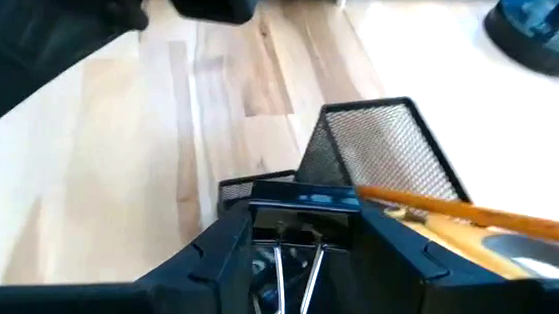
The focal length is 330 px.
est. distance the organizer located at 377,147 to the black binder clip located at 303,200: 8.5 centimeters
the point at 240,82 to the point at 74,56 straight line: 20.3 centimeters
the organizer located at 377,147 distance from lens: 16.7 centimeters
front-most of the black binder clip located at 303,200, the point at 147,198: the black binder clip located at 303,200
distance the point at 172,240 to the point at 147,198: 3.6 centimeters
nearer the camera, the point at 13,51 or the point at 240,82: the point at 13,51
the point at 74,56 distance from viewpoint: 10.5 centimeters
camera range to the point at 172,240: 21.7 centimeters
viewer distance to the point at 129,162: 24.2 centimeters
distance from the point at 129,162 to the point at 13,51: 13.8 centimeters
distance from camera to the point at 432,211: 12.2 centimeters
